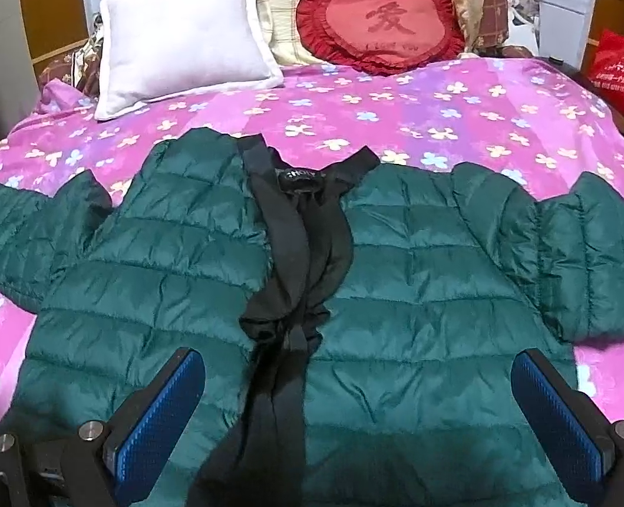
[request] Does the dark green quilted jacket seen at x=409, y=302 fall at a range of less than 60 cm from the camera?
[A] Yes [B] No
[reply] [A] Yes
[request] Does the spot at pixel x=357, y=471 fall at a range of less than 40 cm from the camera?
[A] No [B] Yes
[reply] [B] Yes
[request] Does the spot at pixel x=238, y=145 fall at a range of less than 20 cm from the camera?
[A] No [B] Yes
[reply] [A] No
[request] Does the spot at pixel x=377, y=322 fall at a range of less than 10 cm from the camera?
[A] No [B] Yes
[reply] [A] No
[request] Does the spot at pixel x=237, y=152 fall at a range of less than 20 cm from the camera?
[A] Yes [B] No
[reply] [B] No
[request] Does the spot at pixel x=590, y=414 fall at a range of less than 3 cm from the camera?
[A] No [B] Yes
[reply] [A] No
[request] The dark green quilted jacket seen at x=409, y=302 is how far from the spot at pixel x=238, y=145?
[A] 7.6 cm [B] 13.6 cm [C] 43.7 cm [D] 24.4 cm
[reply] [D] 24.4 cm
[request] Depth reading at the spot at pixel x=59, y=293?
[A] 57.4 cm [B] 27.1 cm [C] 39.5 cm [D] 18.7 cm
[reply] [B] 27.1 cm
